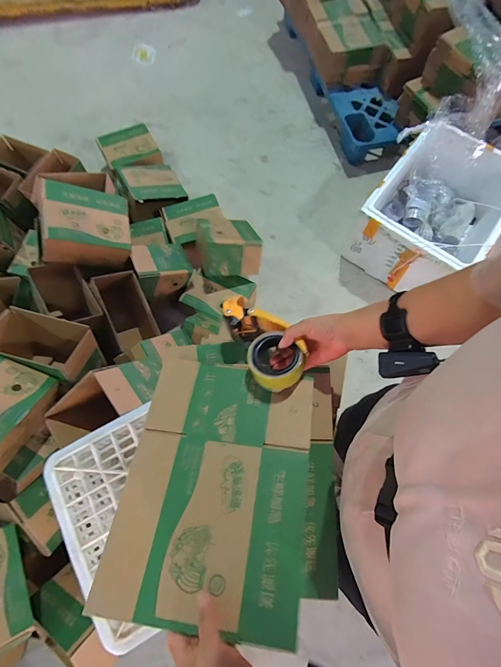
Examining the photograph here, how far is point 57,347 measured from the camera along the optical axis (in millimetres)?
1028

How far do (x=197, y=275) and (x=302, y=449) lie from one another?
936 millimetres

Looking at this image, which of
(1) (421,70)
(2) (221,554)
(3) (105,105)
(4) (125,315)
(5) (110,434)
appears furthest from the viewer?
(3) (105,105)

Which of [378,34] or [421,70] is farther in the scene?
[378,34]

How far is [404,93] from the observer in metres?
1.539

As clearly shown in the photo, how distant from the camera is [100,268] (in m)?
1.158

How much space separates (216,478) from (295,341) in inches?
9.32

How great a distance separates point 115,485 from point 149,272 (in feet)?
2.309

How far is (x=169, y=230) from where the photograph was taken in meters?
1.365

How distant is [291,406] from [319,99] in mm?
2044

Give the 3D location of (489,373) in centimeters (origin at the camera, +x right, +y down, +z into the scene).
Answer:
(14.4, 2.5, 18.4)

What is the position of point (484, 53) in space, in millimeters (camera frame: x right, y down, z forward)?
(1026, -1217, 1370)

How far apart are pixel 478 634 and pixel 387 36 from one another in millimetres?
2474

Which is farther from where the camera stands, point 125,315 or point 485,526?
point 125,315

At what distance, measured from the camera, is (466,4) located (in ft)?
5.042

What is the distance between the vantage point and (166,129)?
177.9 cm

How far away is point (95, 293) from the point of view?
3.418 ft

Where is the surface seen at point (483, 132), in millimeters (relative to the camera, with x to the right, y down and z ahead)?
(1059, -908, 1415)

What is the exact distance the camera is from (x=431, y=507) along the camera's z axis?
18.5 centimetres

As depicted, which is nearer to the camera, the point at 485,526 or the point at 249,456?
the point at 485,526

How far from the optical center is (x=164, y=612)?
0.385m

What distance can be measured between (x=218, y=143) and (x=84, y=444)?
62.43 inches

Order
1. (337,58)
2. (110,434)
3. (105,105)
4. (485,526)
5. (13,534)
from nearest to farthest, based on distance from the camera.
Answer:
(485,526), (110,434), (13,534), (337,58), (105,105)
